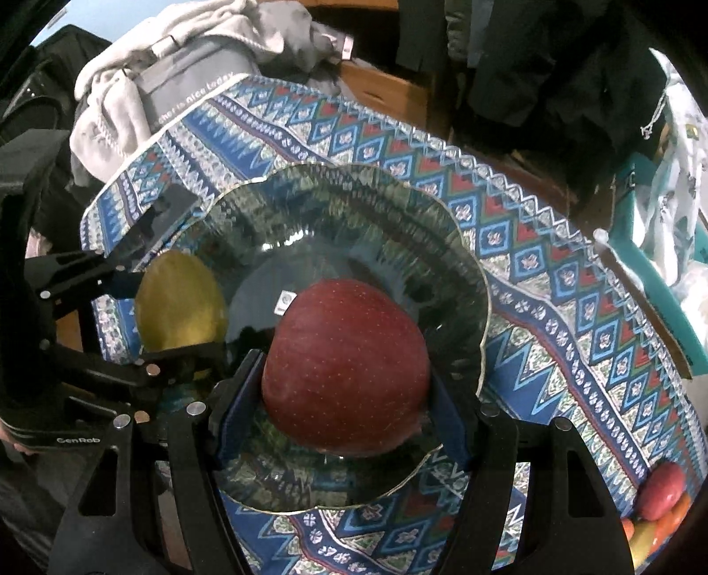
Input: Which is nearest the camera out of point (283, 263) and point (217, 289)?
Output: point (217, 289)
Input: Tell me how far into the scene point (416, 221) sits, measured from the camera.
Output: about 175 mm
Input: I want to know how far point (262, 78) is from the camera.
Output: about 342 mm
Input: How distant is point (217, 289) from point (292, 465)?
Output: about 129 mm
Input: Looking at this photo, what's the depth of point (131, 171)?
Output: about 313 mm
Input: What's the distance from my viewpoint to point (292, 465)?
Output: about 159 mm
